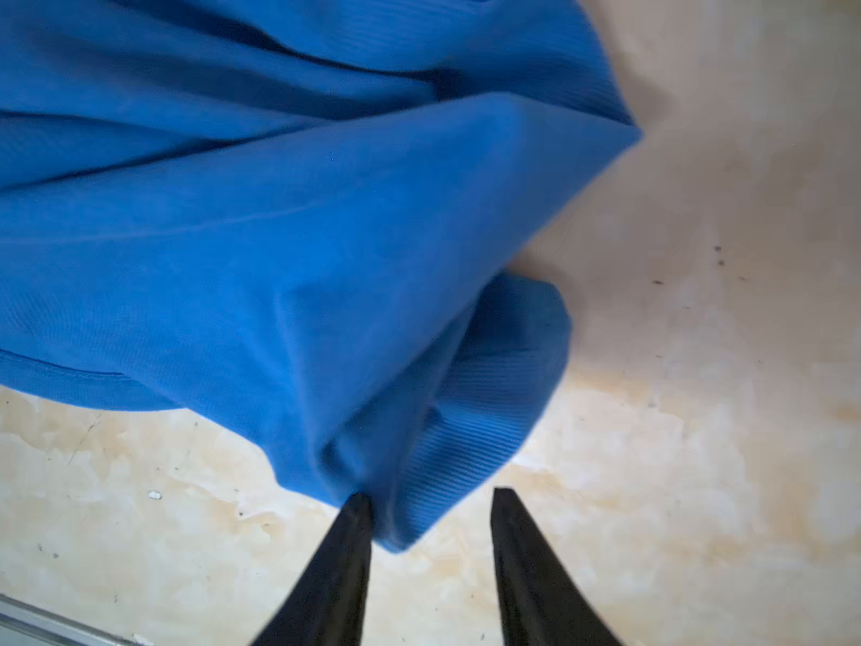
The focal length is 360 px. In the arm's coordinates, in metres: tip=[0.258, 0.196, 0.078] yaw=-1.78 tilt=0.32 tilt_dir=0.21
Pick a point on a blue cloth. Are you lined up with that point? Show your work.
Blue cloth: pixel (228, 200)
Where the gripper would land: (444, 408)
Error right in the picture ≈ -0.061 m
Error up in the picture ≈ 0.079 m
Picture right, in the arm's axes = (cos(yaw), sin(yaw)) = (cos(-1.78), sin(-1.78)) = (-0.208, -0.978)
Picture up, in the arm's axes = (-sin(yaw), cos(yaw)) = (0.978, -0.208)
Move = error right × picture right + error up × picture up = -0.061 × (-0.208, -0.978) + 0.079 × (0.978, -0.208) = (0.090, 0.043) m
Target = tip + move = (0.258, 0.196) + (0.090, 0.043) = (0.348, 0.239) m
Distance to move = √(0.090² + 0.043²) = 0.100 m
Lined up (within 0.02 m)? 0.100 ≥ 0.02, so no
